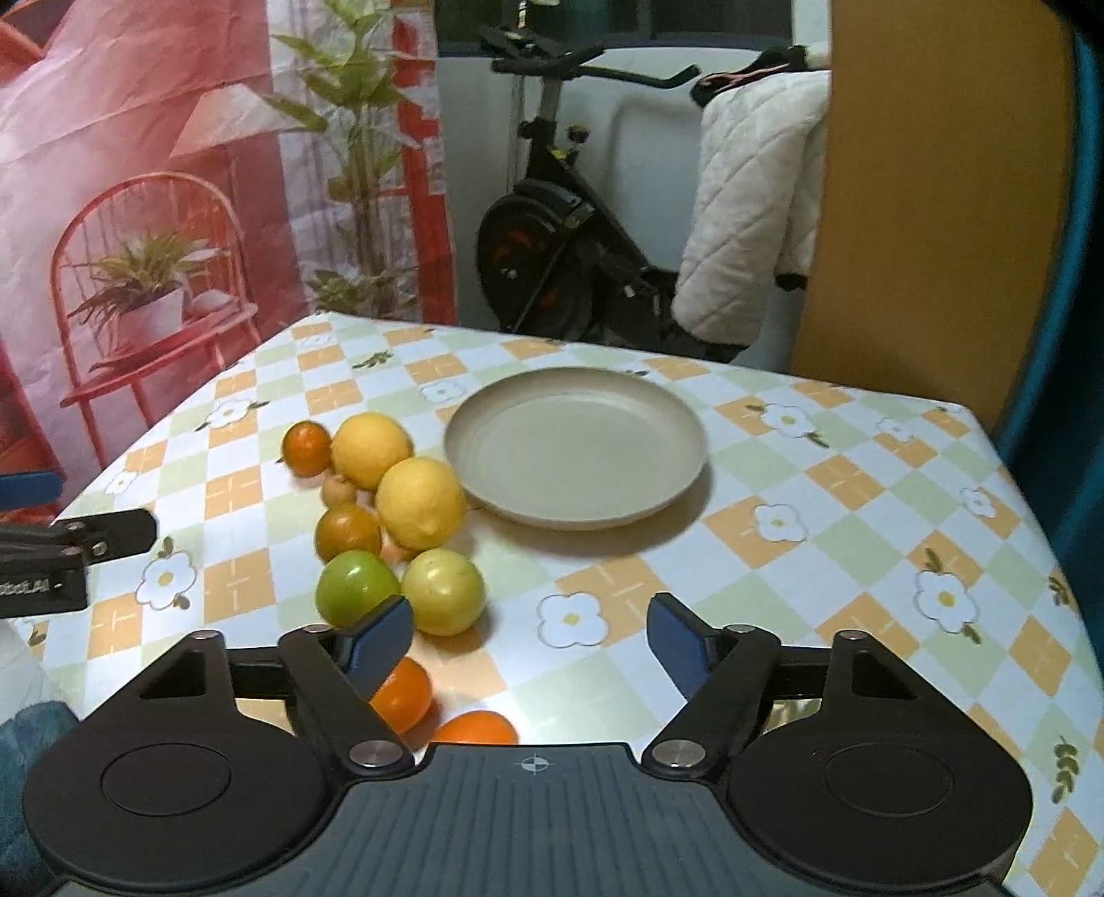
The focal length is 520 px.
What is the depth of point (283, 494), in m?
0.376
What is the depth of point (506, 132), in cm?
140.2
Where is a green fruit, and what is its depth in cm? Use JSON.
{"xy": [354, 580], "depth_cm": 25.8}
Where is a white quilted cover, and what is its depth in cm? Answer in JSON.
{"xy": [760, 172], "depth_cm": 62.0}
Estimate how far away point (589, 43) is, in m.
1.165
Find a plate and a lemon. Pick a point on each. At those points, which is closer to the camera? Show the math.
Plate: pixel (553, 446), depth ≈ 40.1 cm
Lemon: pixel (419, 496), depth ≈ 29.7 cm
Comparison: 29.7 < 40.1
Closer to the camera: lemon
